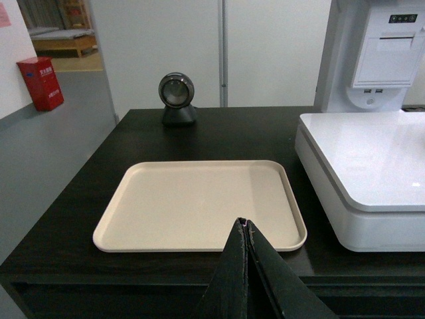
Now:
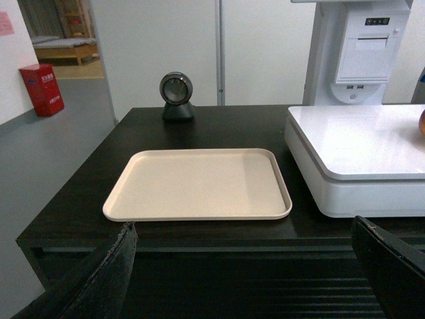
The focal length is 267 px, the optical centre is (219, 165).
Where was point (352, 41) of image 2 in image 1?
[373, 41]
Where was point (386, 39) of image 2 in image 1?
[412, 39]
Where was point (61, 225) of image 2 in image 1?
[46, 255]
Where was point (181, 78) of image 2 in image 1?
[182, 80]
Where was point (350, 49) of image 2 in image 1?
[370, 50]
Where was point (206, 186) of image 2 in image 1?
[209, 206]
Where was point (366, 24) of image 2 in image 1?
[390, 21]
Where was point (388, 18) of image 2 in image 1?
[415, 15]
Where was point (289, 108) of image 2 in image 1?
[301, 115]
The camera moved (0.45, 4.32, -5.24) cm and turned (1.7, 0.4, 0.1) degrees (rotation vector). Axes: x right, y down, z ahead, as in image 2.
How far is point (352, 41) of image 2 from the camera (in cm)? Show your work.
In image 1: (373, 41)
Lens distortion: small
Without the rotation = (373, 41) rotated by (-1.7, -0.4, -0.1) degrees = (368, 51)
Disparity in x = 368 - 352 = 16 px
Pixels from centre = 368 - 219 = 149 px
Depth = (focal length * move right - pixels from centre * move ahead) / disparity = (267 * 0.45 - 149 * (-5.24)) / 16 = (120.15 - (-780.76)) / 16 = 900.91 / 16 = 56.3 cm
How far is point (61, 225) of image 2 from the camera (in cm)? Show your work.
In image 1: (46, 255)
Lens distortion: small
Without the rotation = (46, 255) rotated by (-1.7, -0.4, -0.1) degrees = (42, 265)
Disparity in y = 265 - 225 = 40 px
Pixels from centre = 265 - 165 = 100 px
Depth = (focal length * move down - pixels from centre * move ahead) / disparity = (267 * 4.32 - 100 * (-5.24)) / 40 = (1153.44 - (-524)) / 40 = 1677.44 / 40 = 41.9 cm
